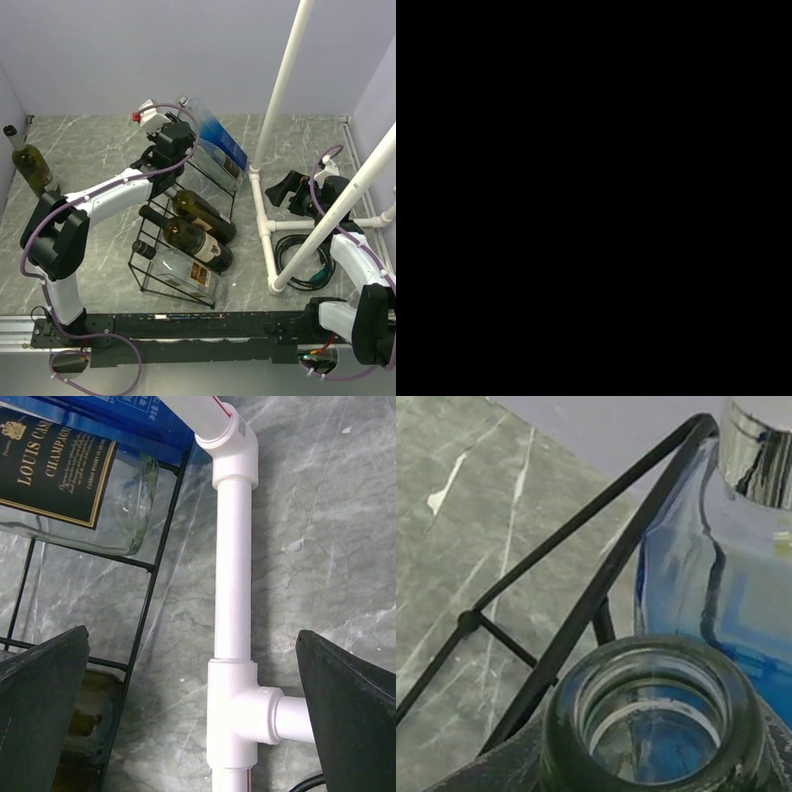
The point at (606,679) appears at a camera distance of 4.8 inches.
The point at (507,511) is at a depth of 16.6 inches.
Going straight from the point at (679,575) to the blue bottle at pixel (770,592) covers 1.0 inches.
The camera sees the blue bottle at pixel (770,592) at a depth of 6.5 inches.
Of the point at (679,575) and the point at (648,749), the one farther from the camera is the point at (679,575).
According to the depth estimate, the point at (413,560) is 14.8 inches from the camera.
